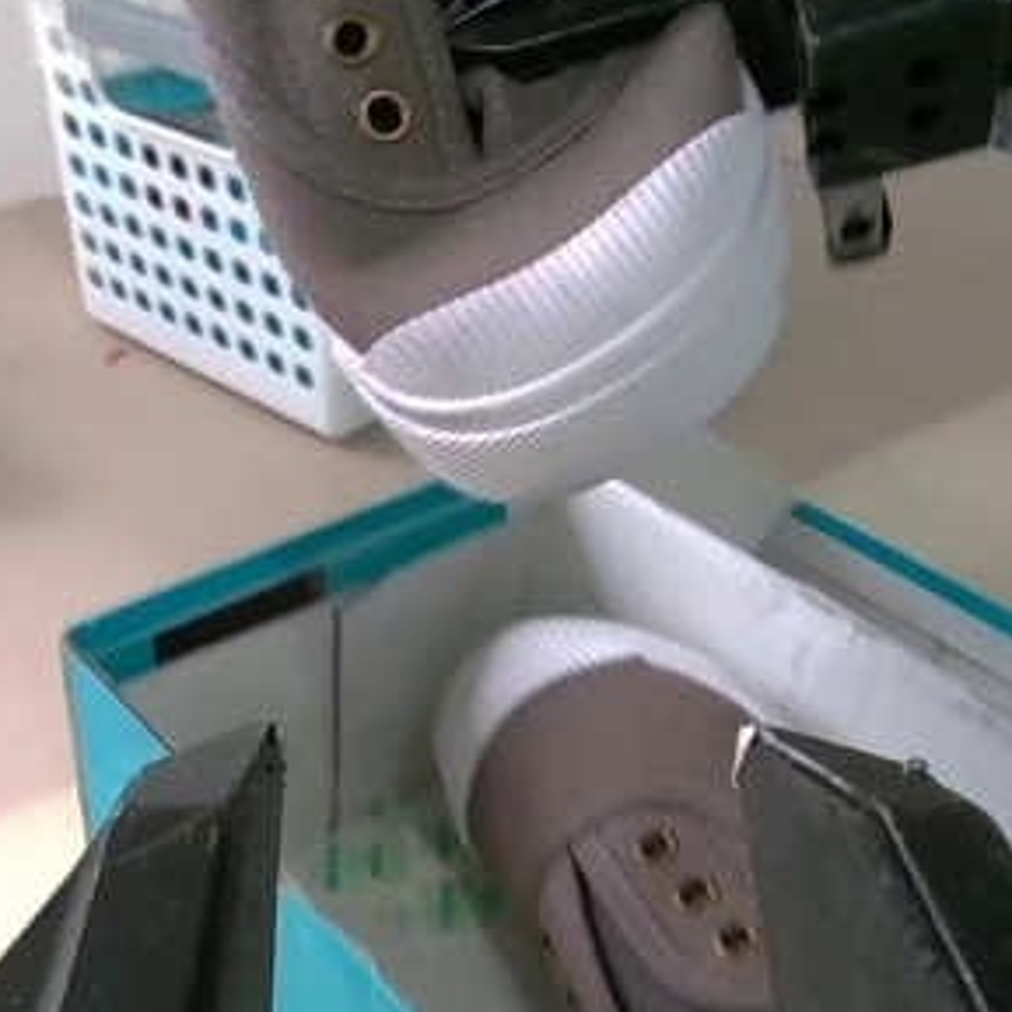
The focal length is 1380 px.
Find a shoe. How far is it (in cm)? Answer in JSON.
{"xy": [544, 267], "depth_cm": 16.5}
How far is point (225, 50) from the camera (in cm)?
16.1
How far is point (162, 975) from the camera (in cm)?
6.8
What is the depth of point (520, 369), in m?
0.17
